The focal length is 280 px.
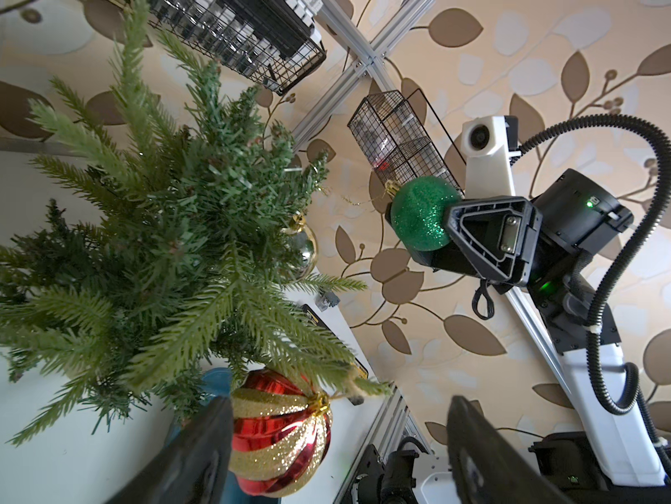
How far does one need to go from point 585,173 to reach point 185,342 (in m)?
0.733

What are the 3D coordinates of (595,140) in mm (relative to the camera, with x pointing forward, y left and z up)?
(536, -509, 203)

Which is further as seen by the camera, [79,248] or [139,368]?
[79,248]

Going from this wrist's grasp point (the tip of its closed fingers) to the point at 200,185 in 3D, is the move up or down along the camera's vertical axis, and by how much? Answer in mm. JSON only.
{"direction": "up", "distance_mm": 89}

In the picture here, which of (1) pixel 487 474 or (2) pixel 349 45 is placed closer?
(1) pixel 487 474

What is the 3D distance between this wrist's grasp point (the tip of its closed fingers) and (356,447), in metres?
0.628

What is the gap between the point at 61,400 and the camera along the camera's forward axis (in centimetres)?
18.4

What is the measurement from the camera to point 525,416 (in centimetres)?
68.3

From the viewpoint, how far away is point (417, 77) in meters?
0.669

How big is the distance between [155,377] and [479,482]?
109 millimetres

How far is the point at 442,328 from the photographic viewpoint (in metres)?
0.746

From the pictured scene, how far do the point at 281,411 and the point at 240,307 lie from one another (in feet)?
0.213

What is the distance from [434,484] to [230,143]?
55.8 centimetres

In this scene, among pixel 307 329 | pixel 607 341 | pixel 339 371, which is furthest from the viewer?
pixel 607 341

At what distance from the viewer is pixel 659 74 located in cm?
48.1

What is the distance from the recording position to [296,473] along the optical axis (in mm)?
168

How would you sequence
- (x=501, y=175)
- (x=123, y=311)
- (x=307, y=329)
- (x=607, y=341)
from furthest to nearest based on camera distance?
(x=607, y=341)
(x=501, y=175)
(x=123, y=311)
(x=307, y=329)

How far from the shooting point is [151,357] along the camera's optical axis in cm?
10.9

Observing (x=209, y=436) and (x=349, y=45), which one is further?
(x=349, y=45)

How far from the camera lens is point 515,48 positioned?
1.874 feet

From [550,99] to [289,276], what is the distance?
2.184 feet

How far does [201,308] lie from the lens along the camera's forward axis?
14.0 centimetres

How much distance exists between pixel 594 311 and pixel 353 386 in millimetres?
281

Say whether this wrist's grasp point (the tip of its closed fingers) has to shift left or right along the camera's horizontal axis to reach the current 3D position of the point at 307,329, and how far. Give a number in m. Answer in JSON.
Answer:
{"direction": "left", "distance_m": 0.019}

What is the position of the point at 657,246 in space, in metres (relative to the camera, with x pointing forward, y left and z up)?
(0.518, -0.611, 0.010)

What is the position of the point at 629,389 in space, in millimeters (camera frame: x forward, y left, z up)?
(283, -304, -133)

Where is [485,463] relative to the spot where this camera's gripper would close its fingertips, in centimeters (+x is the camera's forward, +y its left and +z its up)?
(-2.6, -3.5, 0.1)
